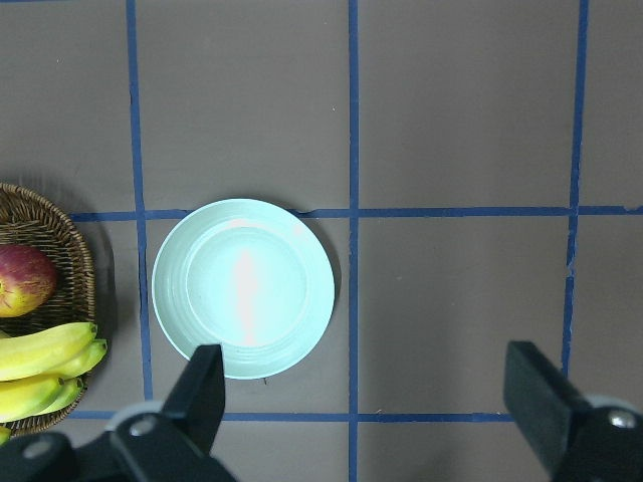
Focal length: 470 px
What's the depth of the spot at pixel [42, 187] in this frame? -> 0.524m
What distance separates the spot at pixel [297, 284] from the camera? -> 0.522m
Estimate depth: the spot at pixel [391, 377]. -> 0.536m
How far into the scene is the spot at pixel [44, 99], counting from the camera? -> 0.514m
